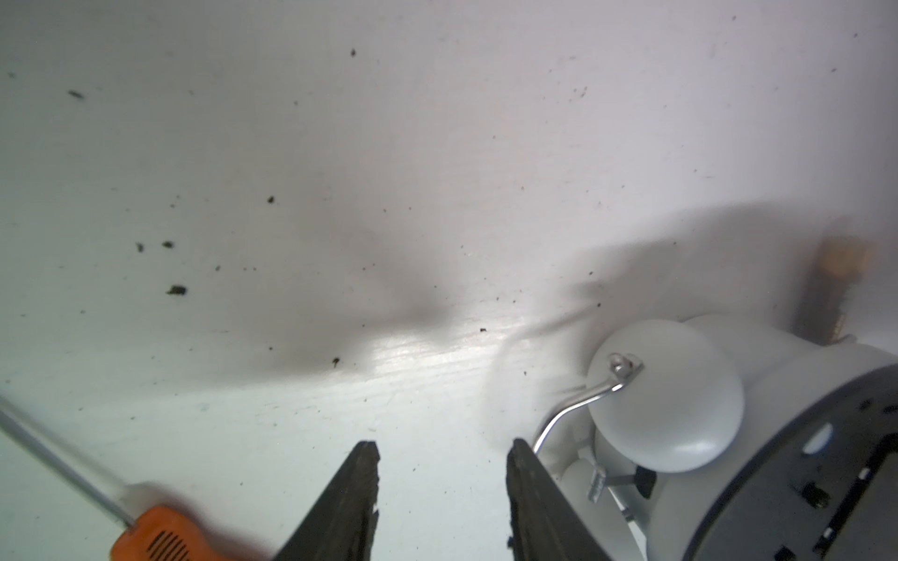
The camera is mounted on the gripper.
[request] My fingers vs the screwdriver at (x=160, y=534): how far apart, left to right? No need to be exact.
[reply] Looks like 10 centimetres left.
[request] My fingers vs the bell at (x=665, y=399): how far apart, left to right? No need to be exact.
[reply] Looks like 7 centimetres right.
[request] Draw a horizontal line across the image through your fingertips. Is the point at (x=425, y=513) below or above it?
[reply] In the image, the point at (x=425, y=513) is below the fingertips.
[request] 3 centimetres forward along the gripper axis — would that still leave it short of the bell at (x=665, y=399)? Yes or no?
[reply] no
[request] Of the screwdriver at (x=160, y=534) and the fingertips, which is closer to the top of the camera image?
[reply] The fingertips are nearer the top of the camera image than the screwdriver at (x=160, y=534).
